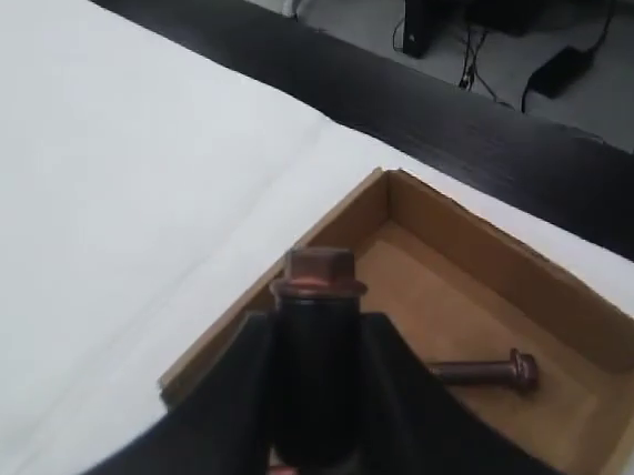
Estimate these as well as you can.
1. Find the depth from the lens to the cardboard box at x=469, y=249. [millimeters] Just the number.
273
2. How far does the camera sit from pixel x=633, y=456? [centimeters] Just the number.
23.9
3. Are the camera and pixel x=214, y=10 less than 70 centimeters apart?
yes
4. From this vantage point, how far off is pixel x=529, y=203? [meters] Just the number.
0.308
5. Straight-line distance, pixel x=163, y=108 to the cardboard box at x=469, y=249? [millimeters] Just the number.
227
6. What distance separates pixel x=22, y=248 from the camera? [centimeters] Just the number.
32.3
